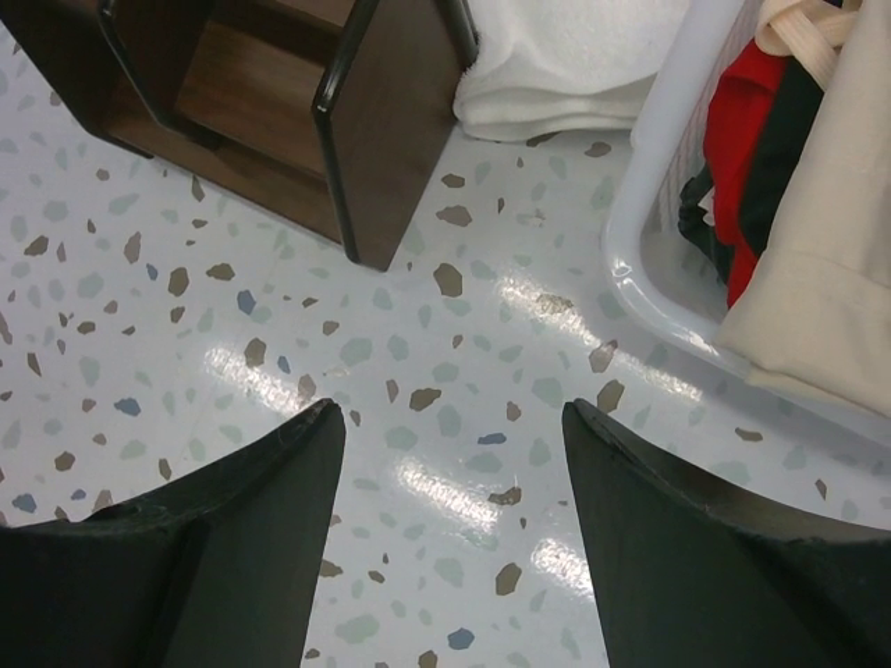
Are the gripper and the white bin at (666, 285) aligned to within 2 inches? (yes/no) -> no
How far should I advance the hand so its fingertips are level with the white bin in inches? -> 2.8 inches
